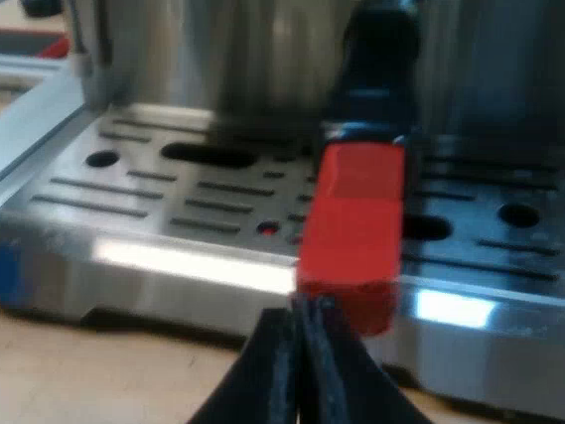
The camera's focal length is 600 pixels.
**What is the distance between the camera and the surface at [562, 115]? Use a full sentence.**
The estimated depth of the surface at [562, 115] from the camera is 0.304 meters.

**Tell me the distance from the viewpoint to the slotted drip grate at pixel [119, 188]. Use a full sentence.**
The slotted drip grate at pixel [119, 188] is at a depth of 0.321 meters.

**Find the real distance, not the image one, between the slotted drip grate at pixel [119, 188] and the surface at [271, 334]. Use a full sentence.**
The real-world distance between the slotted drip grate at pixel [119, 188] and the surface at [271, 334] is approximately 0.237 meters.

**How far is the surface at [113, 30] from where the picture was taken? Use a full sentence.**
In camera coordinates, the surface at [113, 30] has a depth of 0.362 meters.

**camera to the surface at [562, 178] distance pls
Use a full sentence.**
Seen from the camera, the surface at [562, 178] lies at a depth of 0.296 meters.

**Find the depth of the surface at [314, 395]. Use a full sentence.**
The distance between the lens and the surface at [314, 395] is 0.091 meters.

